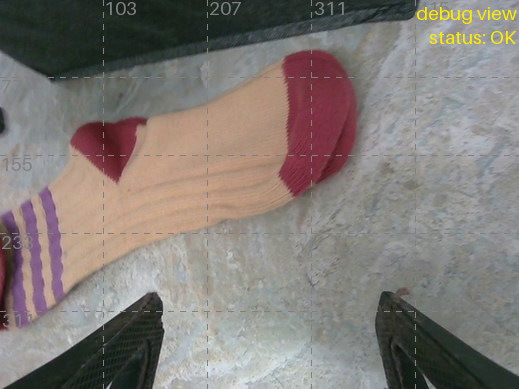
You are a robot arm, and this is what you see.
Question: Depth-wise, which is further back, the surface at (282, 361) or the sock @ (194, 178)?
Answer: sock @ (194, 178)

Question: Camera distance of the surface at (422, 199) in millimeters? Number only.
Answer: 142

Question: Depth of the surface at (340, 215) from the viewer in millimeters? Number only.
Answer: 155

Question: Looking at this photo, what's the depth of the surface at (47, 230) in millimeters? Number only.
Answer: 232

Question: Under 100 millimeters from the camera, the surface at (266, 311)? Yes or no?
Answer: No

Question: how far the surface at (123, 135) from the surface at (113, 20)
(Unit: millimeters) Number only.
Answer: 73

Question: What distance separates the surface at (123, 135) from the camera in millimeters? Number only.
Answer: 216

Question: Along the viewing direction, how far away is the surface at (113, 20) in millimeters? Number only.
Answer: 201

